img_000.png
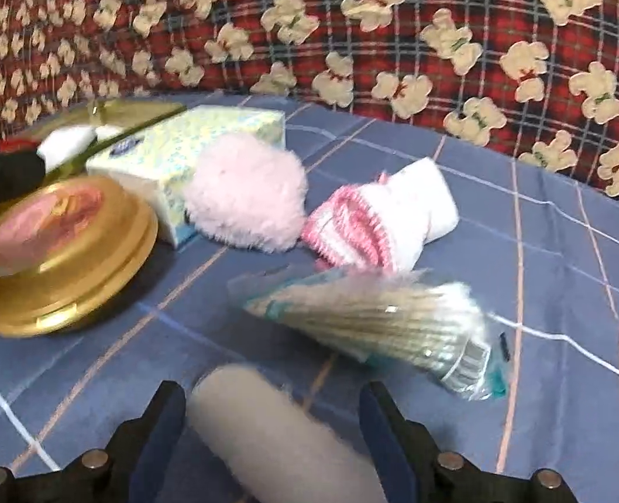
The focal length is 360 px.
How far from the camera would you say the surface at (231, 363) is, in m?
0.152m
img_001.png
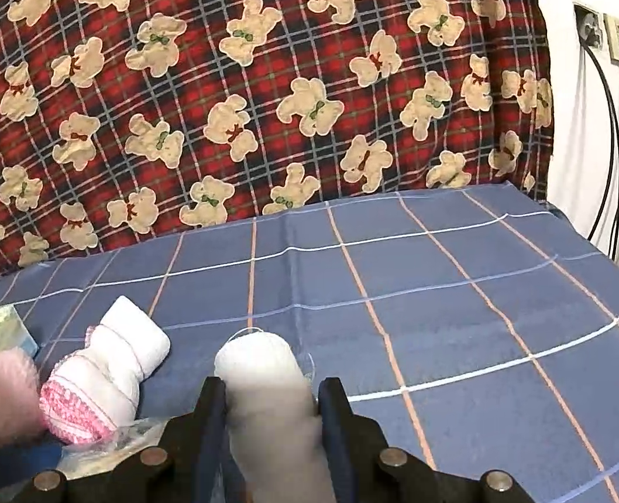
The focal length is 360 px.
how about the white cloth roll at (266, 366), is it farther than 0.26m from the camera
No
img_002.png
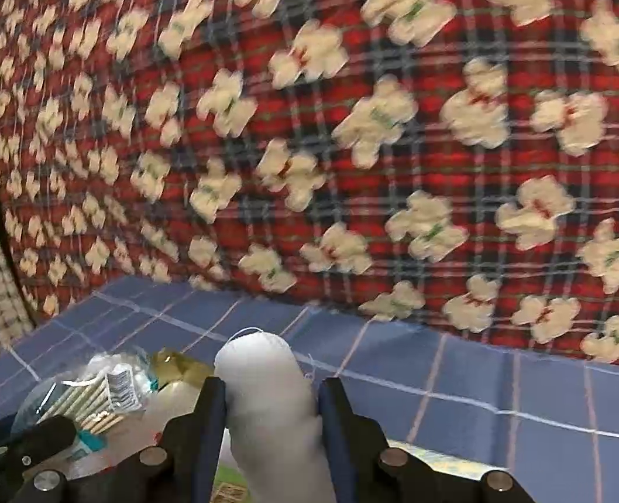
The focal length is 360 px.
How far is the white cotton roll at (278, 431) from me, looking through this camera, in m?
0.101m
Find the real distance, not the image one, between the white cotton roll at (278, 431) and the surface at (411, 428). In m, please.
0.210m
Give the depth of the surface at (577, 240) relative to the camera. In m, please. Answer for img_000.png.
0.255m
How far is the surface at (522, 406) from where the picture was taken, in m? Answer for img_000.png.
0.138m
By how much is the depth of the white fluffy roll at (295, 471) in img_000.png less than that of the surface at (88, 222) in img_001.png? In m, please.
0.320m
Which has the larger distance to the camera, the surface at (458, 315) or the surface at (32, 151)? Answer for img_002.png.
The surface at (32, 151)
